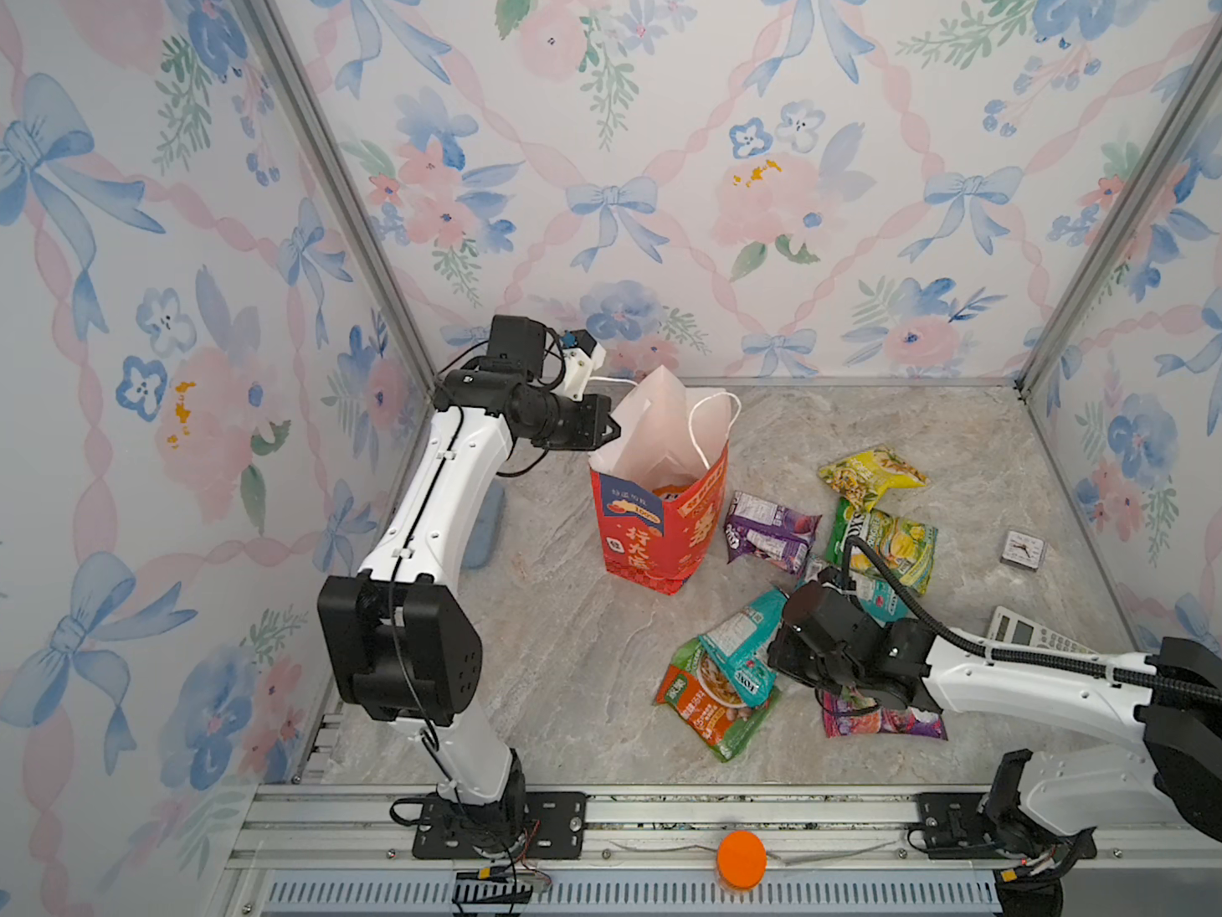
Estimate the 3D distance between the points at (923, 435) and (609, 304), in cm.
62.6
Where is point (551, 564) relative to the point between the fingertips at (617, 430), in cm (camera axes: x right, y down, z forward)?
-12.2, 20.6, 14.3
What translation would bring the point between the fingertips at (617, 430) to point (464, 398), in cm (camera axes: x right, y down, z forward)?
-11.1, -2.4, -25.8
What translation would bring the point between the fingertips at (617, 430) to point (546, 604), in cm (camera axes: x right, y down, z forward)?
-11.7, 25.8, 9.7
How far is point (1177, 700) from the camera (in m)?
0.484
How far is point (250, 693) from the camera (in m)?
0.762
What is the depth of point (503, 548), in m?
1.003
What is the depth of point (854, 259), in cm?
106.2
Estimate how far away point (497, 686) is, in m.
0.865
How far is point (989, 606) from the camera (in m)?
0.937
